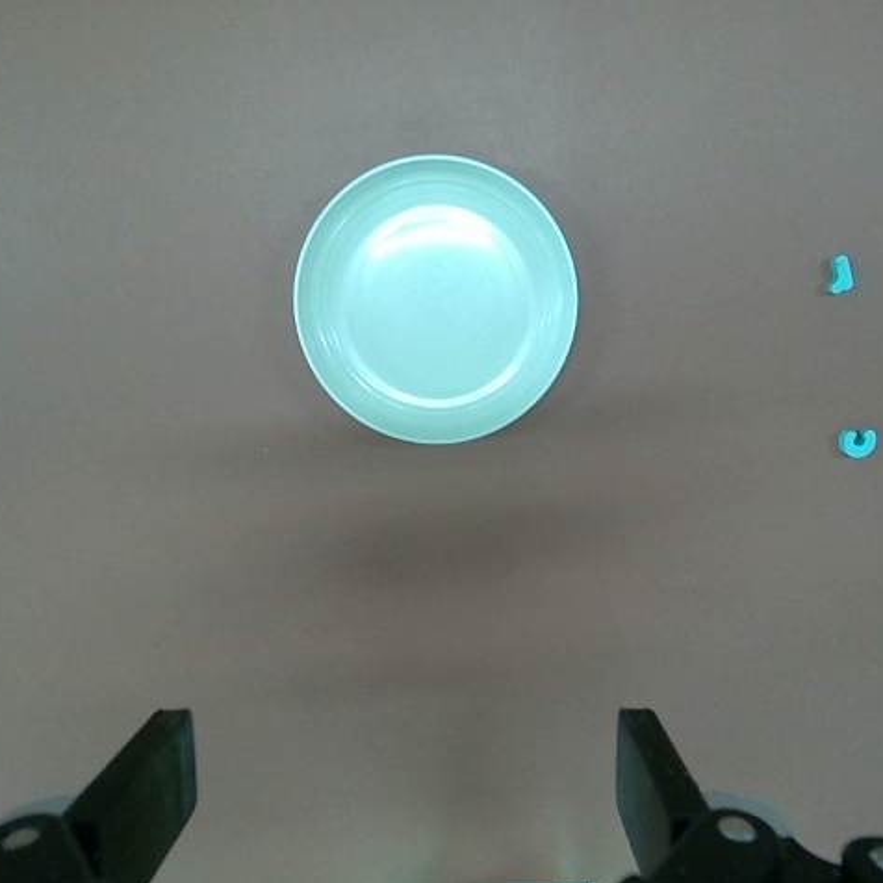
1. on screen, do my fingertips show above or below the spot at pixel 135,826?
above
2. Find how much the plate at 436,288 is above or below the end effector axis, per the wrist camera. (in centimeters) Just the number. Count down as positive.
-14.9
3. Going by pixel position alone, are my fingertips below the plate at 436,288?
yes
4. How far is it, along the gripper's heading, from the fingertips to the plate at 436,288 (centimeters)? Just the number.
36.5
